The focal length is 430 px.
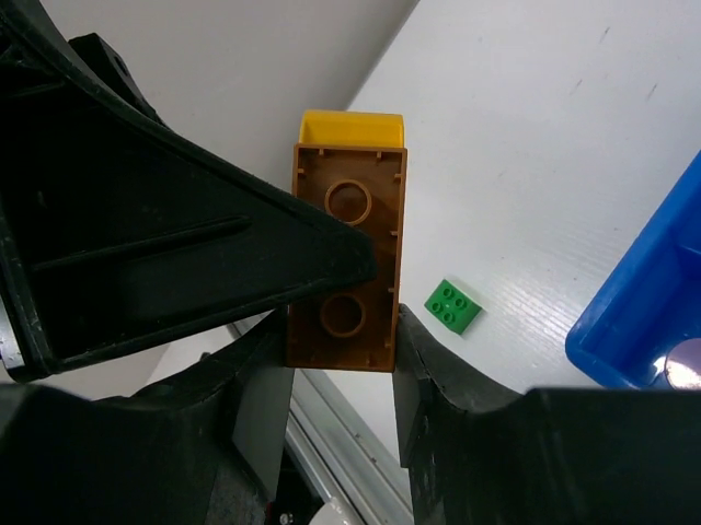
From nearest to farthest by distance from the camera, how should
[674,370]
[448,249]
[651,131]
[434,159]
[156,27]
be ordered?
[674,370] → [651,131] → [448,249] → [434,159] → [156,27]

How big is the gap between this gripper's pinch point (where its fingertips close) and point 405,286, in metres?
0.294

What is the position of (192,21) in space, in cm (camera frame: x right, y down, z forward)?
(-20.8, -29.6, 52.8)

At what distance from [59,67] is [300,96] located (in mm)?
582

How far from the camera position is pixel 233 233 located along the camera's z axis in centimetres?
10.9

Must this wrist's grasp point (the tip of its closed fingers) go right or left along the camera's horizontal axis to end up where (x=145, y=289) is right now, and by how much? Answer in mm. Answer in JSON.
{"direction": "left", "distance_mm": 47}

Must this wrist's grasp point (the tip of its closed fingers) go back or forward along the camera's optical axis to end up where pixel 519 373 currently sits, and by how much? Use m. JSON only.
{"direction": "forward", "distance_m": 0.186}

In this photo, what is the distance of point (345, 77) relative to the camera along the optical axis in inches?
26.09

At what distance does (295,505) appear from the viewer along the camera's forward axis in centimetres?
41.9

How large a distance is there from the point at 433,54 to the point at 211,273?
52.5cm

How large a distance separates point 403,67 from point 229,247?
21.12 inches

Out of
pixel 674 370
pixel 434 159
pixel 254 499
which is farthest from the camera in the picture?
pixel 434 159

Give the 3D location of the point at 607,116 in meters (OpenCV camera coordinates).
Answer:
(0.212, -0.123, 0.364)

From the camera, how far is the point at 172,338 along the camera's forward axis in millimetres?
102

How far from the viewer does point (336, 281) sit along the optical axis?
11.5cm

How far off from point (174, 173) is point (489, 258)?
12.86 inches

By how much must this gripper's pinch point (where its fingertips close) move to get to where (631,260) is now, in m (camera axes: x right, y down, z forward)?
(0.156, -0.018, 0.087)

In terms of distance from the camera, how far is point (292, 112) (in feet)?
2.109

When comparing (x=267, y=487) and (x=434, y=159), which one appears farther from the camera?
(x=434, y=159)

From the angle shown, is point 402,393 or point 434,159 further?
point 434,159

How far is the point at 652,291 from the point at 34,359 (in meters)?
0.298

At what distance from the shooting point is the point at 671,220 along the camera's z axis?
23.1 cm

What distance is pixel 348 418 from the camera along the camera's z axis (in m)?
0.426

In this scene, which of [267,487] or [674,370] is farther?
[674,370]

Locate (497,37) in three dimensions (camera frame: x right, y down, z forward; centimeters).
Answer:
(15.6, -25.1, 48.1)

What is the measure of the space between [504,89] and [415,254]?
0.197 meters

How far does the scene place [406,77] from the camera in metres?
0.559
